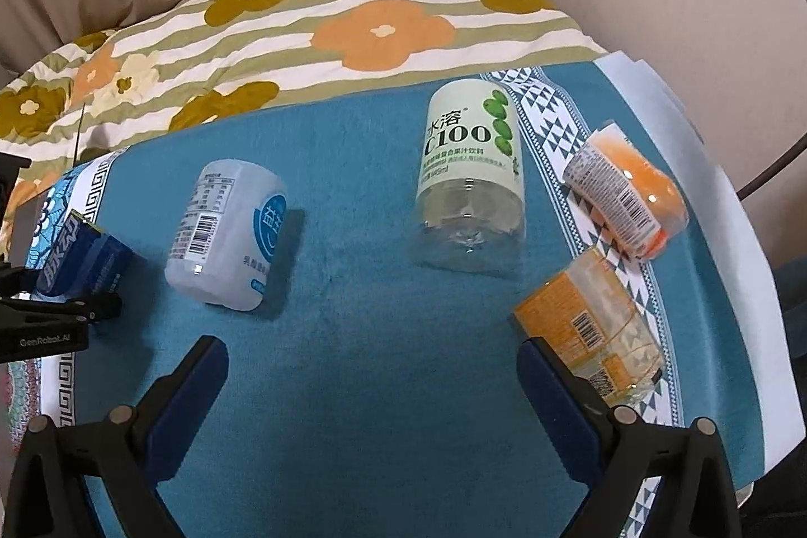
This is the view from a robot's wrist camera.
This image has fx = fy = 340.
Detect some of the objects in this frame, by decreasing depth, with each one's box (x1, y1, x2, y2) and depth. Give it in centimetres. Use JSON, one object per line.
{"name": "white plastic bottle", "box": [415, 78, 525, 275], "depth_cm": 17.3}
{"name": "white plastic bottle", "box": [165, 160, 287, 311], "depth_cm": 16.3}
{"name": "orange snack package", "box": [564, 122, 689, 259], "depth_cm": 15.9}

